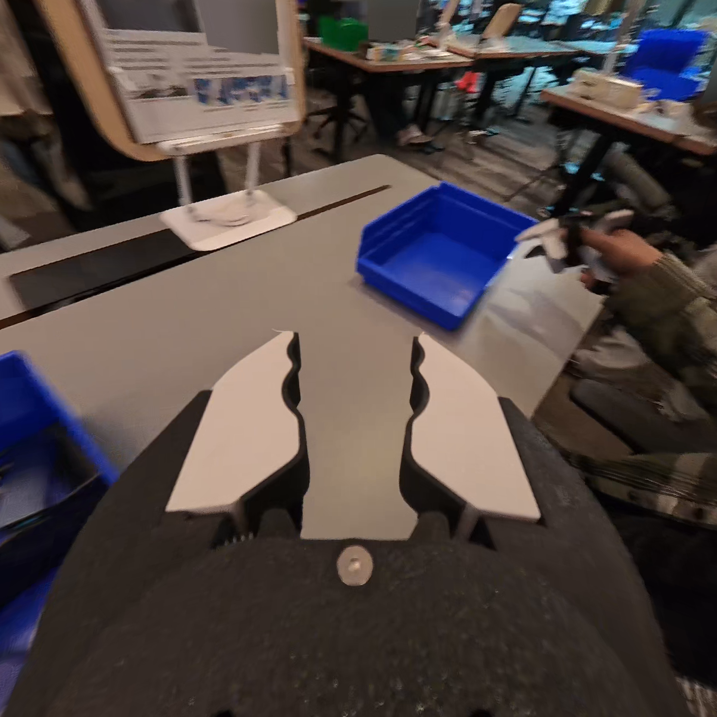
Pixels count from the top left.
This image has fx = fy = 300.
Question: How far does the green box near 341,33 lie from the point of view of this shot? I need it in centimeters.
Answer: 198 cm

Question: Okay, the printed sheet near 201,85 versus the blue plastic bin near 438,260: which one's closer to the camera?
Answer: the printed sheet

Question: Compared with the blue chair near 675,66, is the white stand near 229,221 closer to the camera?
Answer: yep

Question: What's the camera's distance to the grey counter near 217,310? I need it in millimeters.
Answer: 469 mm

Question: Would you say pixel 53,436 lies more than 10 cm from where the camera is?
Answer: yep

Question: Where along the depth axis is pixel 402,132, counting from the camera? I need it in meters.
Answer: 2.90 m

